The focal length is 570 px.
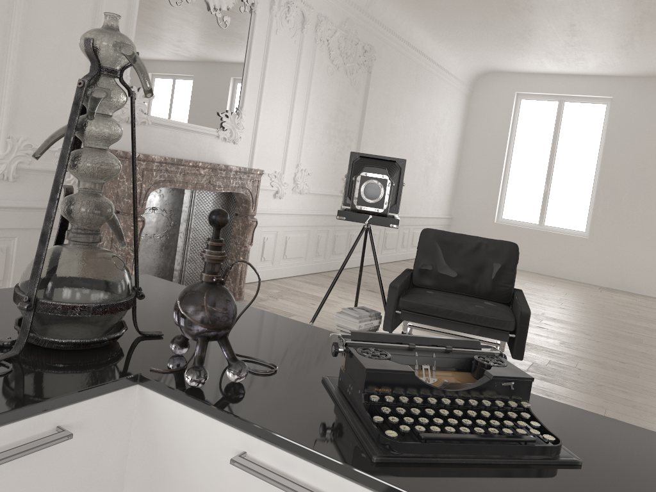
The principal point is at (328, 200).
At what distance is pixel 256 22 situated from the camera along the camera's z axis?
5570 mm

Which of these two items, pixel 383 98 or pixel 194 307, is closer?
pixel 194 307

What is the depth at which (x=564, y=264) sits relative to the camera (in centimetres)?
1067

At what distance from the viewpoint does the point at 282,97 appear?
6.16 m

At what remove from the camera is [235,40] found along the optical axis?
540cm

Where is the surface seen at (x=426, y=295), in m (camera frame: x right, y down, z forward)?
(0.72, 0.69, 4.11)

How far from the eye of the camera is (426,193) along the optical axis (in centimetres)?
1037

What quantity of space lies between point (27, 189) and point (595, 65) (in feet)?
30.2

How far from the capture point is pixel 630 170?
10172mm

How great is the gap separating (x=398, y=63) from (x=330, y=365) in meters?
7.79

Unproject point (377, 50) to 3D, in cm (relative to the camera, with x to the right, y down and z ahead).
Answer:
(68, -209, 788)

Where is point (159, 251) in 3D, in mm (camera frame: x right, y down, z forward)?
(-1520, 459, 5118)

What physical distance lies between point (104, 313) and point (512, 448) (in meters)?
0.76

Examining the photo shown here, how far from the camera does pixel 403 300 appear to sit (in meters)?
3.99

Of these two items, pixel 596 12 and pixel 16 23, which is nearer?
pixel 16 23

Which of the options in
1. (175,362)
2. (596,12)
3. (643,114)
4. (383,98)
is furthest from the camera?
(643,114)

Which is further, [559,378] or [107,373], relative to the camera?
[559,378]

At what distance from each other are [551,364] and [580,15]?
4869 mm

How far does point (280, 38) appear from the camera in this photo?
5.98 meters

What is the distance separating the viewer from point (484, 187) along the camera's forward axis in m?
11.5

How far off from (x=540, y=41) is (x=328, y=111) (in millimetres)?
3987

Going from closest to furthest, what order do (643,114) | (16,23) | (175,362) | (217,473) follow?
(217,473) < (175,362) < (16,23) < (643,114)

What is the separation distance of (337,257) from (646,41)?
5375 millimetres
